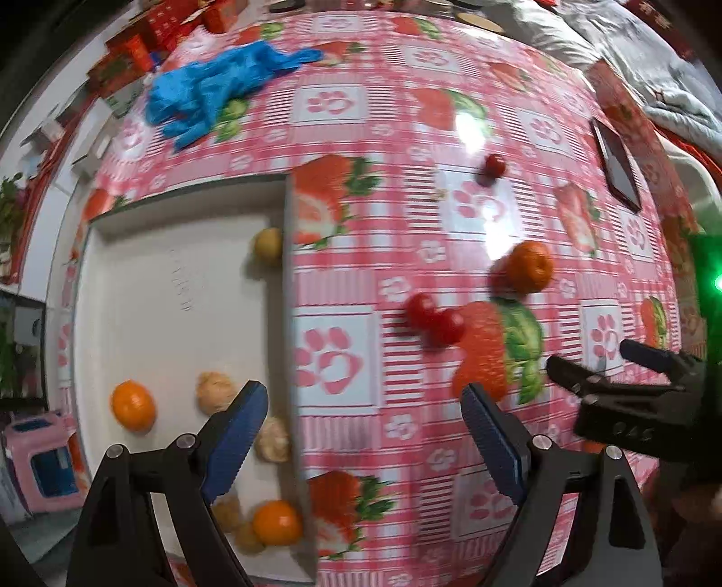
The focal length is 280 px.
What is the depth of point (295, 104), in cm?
22.3
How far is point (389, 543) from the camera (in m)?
0.159
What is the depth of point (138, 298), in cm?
17.7
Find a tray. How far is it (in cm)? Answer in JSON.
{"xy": [174, 300], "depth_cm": 17.9}
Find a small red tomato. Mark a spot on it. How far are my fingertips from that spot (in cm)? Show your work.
Where the fingertips would meet: pixel (363, 380), depth ≈ 13.1 cm
Small red tomato: pixel (419, 306), depth ≈ 17.5 cm
Forward = object depth - fingertip depth = 17.5 - 13.1 = 4.4 cm
Right of the fingertips ≈ 3.6 cm
Down from the fingertips ≈ -3.6 cm
Total distance = sqrt(forward^2 + right^2 + down^2) = sqrt(4.4^2 + 3.6^2 + (-3.6)^2) = 6.7 cm
